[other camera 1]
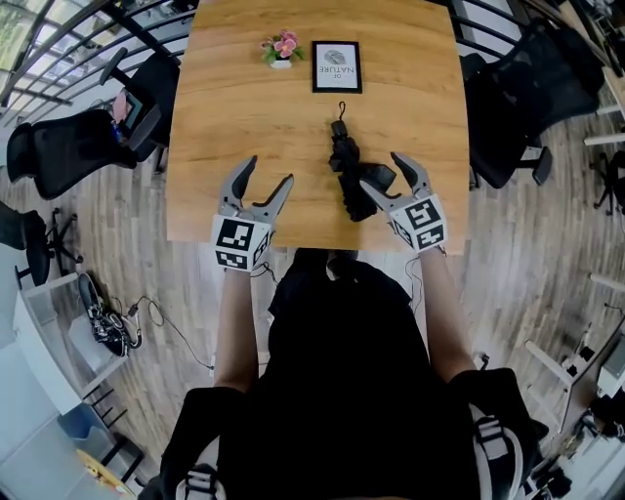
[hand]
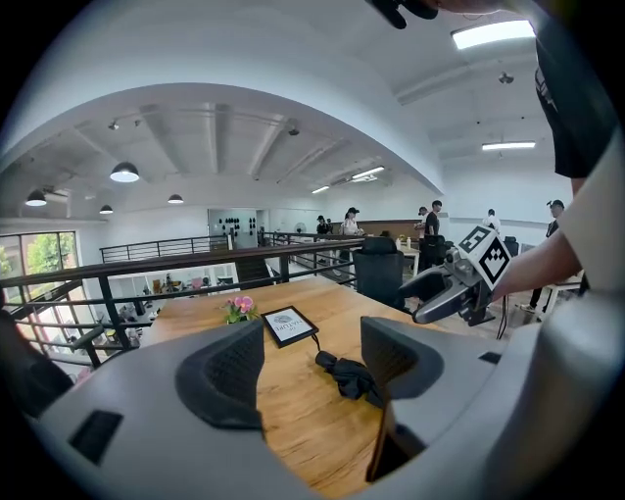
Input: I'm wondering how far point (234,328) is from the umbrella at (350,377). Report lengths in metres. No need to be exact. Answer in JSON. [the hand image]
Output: {"answer_m": 0.33}
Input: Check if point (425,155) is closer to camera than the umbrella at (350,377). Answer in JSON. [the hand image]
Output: {"answer": false}
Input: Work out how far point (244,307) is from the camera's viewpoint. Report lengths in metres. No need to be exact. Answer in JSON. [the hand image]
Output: {"answer_m": 0.41}
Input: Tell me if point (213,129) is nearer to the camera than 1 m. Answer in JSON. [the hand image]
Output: {"answer": false}
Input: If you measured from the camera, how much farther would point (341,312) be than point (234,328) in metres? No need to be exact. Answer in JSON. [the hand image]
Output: {"answer_m": 0.54}
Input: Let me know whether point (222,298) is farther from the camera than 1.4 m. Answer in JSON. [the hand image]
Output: {"answer": false}
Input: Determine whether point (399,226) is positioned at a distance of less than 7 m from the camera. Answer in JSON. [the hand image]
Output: {"answer": true}
